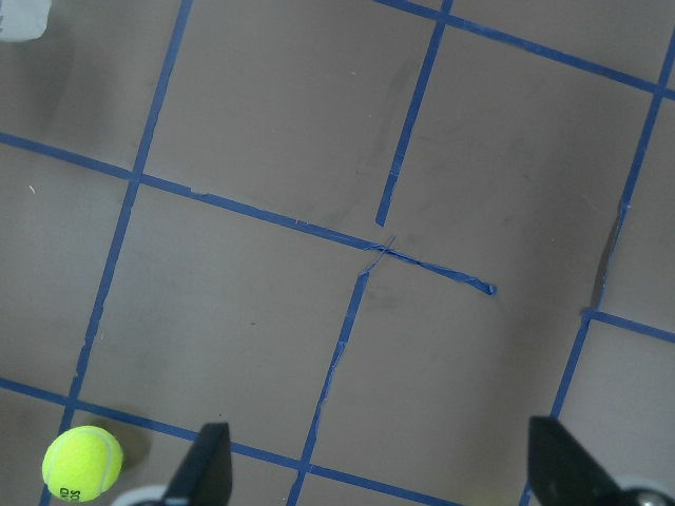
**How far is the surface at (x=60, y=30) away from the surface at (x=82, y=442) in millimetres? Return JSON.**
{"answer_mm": 389}

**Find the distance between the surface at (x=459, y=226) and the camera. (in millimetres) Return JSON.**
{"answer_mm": 496}

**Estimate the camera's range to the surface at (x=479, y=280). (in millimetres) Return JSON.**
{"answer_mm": 501}

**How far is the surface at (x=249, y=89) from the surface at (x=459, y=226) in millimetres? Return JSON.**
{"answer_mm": 249}

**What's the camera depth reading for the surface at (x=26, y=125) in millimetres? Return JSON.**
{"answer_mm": 472}

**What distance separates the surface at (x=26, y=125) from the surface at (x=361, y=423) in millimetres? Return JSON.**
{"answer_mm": 443}

